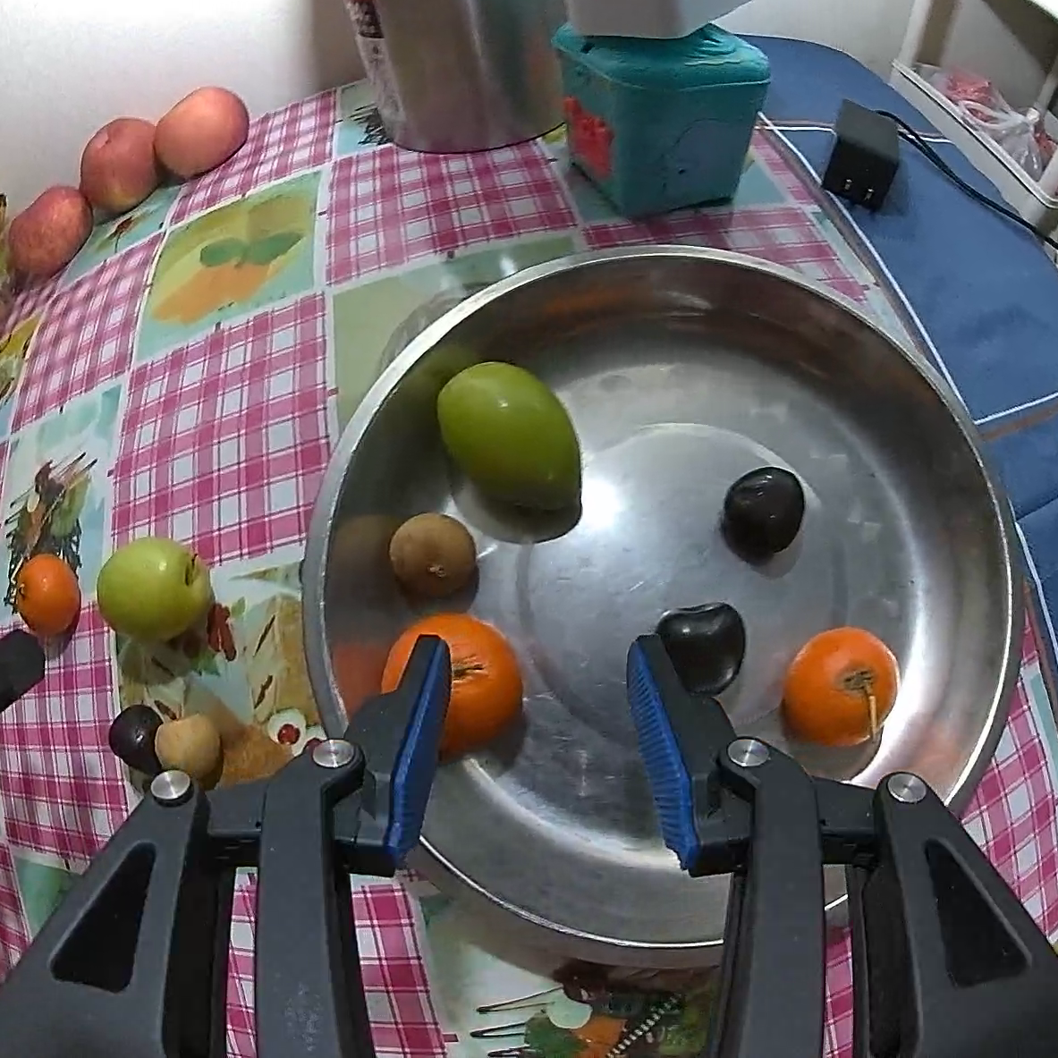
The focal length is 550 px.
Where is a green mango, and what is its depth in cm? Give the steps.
Pixel: (509, 434)
Edges: (461, 372), (566, 507)
Size in the image = sqrt((566 - 461)^2 + (507 - 372)^2) = 171 px
Actual size ≈ 5.4 cm
Distance from the camera = focal length * actual size / size in the image = 550 * 5.4 / 171 = 17.4 cm
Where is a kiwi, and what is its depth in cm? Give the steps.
Pixel: (429, 551)
Edges: (389, 555), (476, 555)
Size in the image = 476 - 389 = 87 px
Actual size ≈ 2.7 cm
Distance from the camera = focal length * actual size / size in the image = 550 * 2.7 / 87 = 17.1 cm
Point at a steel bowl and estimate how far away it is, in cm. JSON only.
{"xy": [693, 369], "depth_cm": 19.9}
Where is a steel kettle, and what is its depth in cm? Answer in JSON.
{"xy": [494, 90], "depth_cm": 23.1}
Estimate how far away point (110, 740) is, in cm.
15.1
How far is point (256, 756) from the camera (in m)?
0.17
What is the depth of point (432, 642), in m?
0.11
